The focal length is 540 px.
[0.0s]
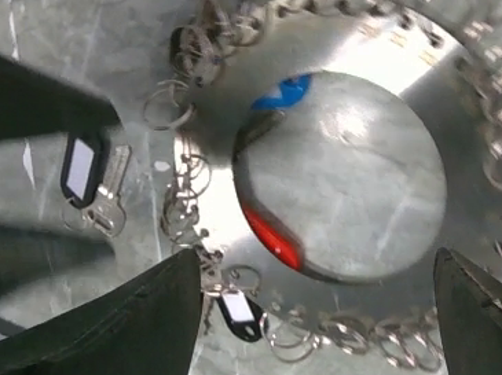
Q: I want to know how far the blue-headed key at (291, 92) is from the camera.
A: 20.8 cm.
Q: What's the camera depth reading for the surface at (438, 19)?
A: 17.1 cm.
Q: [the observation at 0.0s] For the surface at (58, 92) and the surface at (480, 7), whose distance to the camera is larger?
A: The surface at (58, 92).
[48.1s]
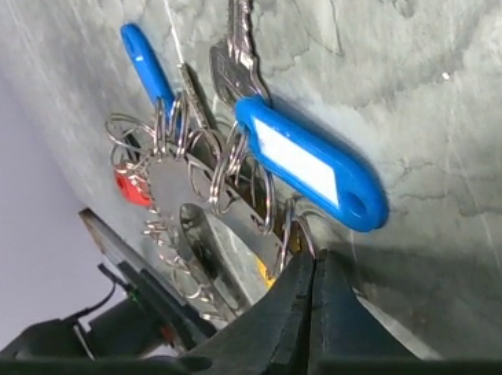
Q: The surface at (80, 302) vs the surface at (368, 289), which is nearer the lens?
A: The surface at (368, 289).
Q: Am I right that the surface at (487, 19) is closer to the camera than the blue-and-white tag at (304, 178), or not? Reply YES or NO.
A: YES.
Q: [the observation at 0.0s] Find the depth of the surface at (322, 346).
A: 24.2 cm.
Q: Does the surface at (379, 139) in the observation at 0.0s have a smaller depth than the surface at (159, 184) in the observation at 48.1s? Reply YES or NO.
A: YES.
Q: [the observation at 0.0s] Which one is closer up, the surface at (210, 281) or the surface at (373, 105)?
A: The surface at (373, 105).
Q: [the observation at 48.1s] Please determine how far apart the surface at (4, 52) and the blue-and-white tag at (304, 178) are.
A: 54.3 cm.
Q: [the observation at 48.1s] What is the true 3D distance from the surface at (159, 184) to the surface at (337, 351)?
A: 16.7 cm.
